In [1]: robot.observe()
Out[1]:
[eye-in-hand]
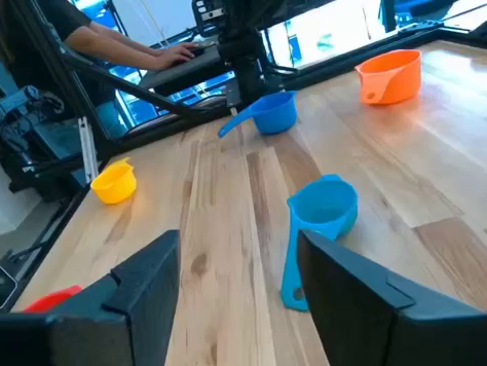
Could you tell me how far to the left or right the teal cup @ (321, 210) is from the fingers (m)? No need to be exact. 0.10 right
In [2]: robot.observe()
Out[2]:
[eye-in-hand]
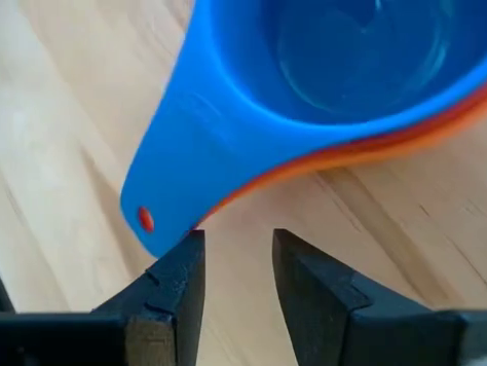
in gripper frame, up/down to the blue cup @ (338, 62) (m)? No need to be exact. 0.06 up
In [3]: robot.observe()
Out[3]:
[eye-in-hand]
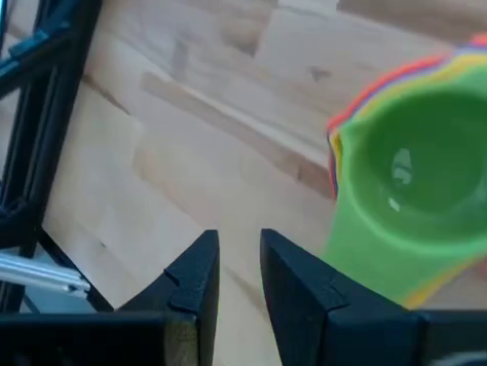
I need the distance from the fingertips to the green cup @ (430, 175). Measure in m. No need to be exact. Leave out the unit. 0.10
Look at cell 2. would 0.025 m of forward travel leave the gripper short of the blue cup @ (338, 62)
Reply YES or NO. YES
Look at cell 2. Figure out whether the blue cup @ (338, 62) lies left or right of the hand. right
